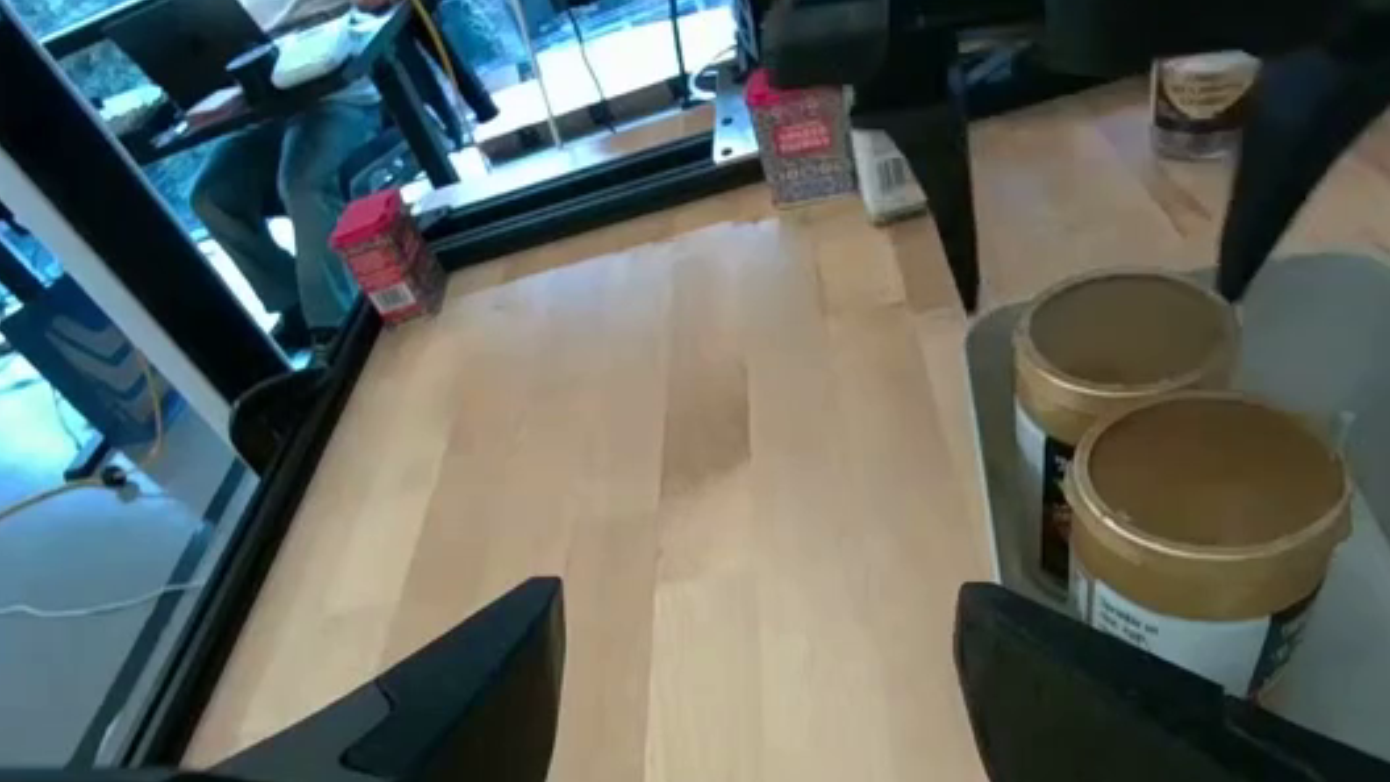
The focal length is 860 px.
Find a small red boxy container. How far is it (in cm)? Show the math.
Position in the image: (375, 238)
Opposite edges: (356, 204), (418, 314)
Apparent size = sqrt((418 - 356)^2 + (314 - 204)^2) = 126 px
True size ≈ 9.1 cm
Depth = focal length * true size / apparent size = 860 * 9.1 / 126 = 62.1 cm
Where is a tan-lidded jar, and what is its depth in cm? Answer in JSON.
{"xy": [1212, 491], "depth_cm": 20.2}
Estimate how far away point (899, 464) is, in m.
0.390
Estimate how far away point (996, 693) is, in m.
0.093
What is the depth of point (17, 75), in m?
1.036
